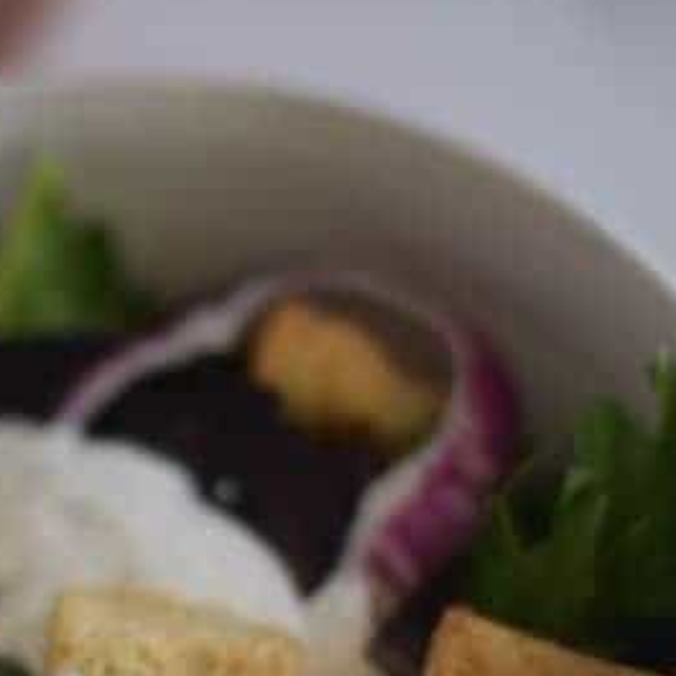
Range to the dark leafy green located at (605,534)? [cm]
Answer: Roughly 44 cm.
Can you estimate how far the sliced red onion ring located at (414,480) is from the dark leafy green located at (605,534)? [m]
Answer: Roughly 0.03 m.
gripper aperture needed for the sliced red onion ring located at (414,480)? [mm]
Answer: Around 40 mm across.
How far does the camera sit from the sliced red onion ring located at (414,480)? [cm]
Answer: Looks like 47 cm.
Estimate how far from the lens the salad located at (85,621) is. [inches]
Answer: Around 17 in.
